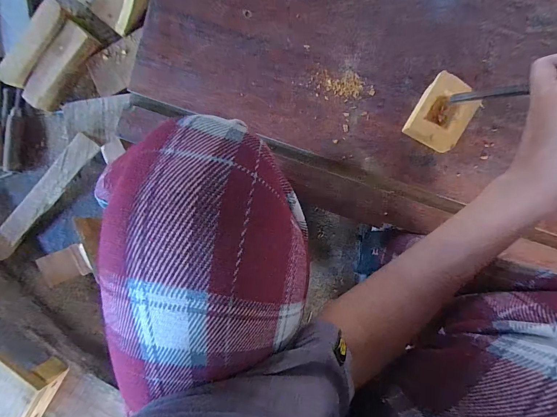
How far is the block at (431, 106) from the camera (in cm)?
39.0
